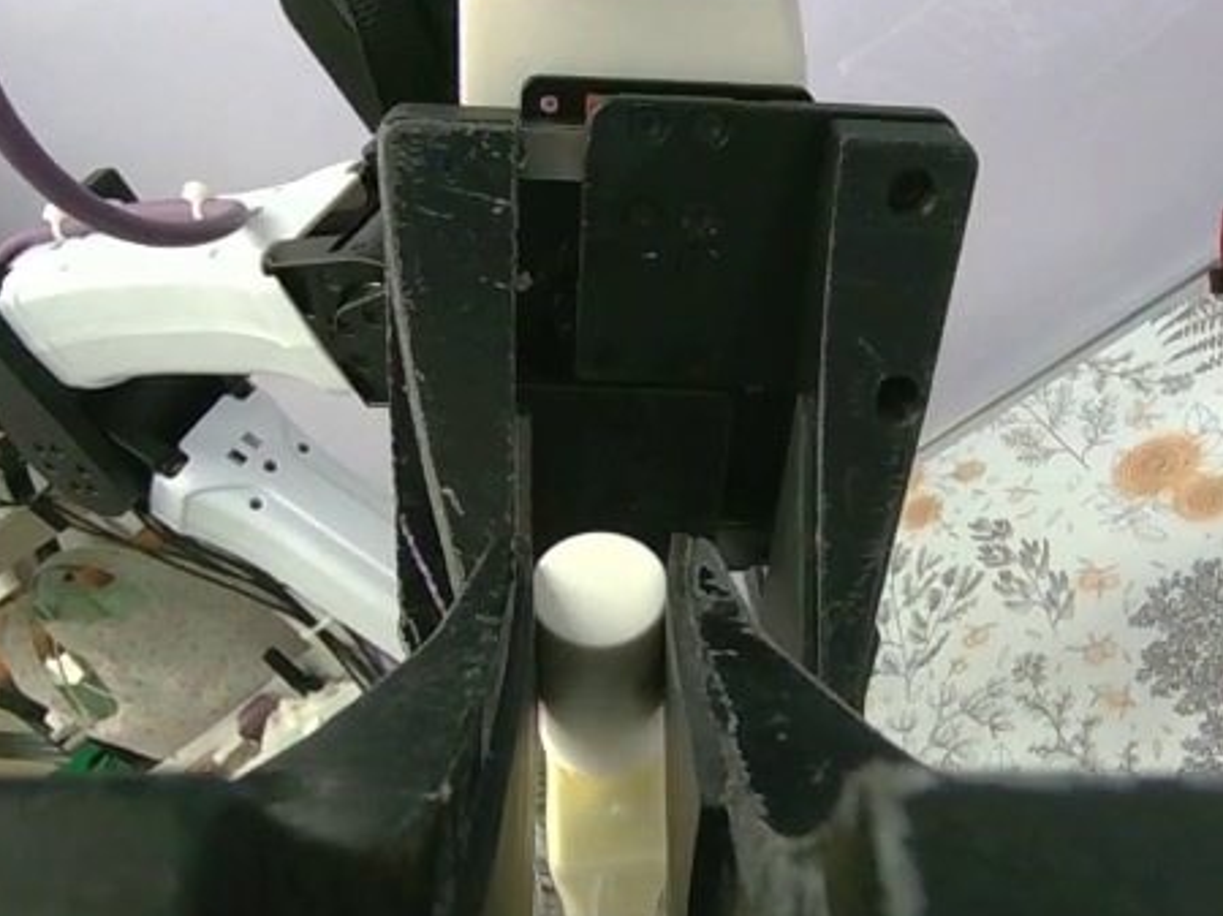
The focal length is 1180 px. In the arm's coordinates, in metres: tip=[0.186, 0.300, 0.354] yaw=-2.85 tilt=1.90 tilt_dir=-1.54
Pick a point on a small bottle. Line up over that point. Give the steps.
Small bottle: at (601, 580)
Spot straight below the gripper: below the image
Offset right in the image ≈ 0.005 m
Offset up in the image ≈ -0.017 m (measured in the arm's xy plane; from this camera angle, the point appears above the landing spot)
Image right, in the arm's axes = (cos(yaw), sin(yaw)) = (cos(-2.85), sin(-2.85)) = (-0.958, -0.287)
Image up, in the arm's axes = (-sin(yaw), cos(yaw)) = (0.287, -0.958)
Move = offset right × image right + offset up × image up = 0.005 × (-0.958, -0.287) + (-0.017) × (0.287, -0.958) = (-0.010, 0.015) m
Goal = tip + move = (0.186, 0.300) + (-0.010, 0.015) = (0.176, 0.315) m
Distance to move = √((-0.010)² + 0.015²) = 0.018 m
Lined up before the move (within 0.02 m)? 0.018 < 0.02, so yes
